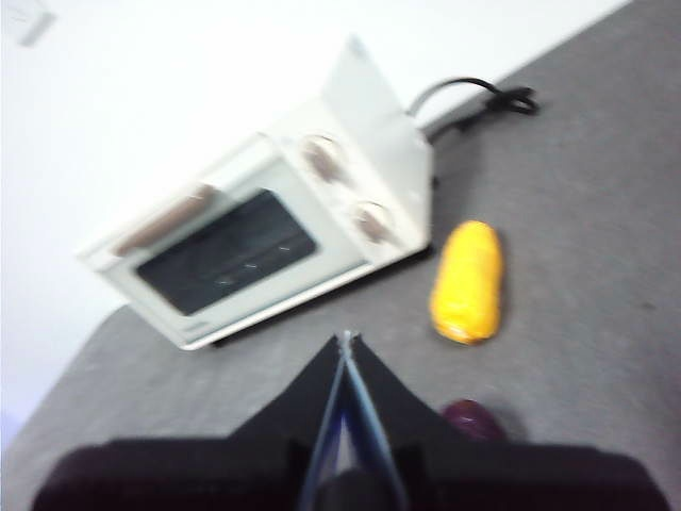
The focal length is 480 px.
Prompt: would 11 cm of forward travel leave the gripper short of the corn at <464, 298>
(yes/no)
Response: Yes.

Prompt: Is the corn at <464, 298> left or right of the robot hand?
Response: right

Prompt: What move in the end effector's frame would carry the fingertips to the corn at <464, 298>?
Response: 8.6 cm to the right, 8.8 cm down, 20.5 cm forward.

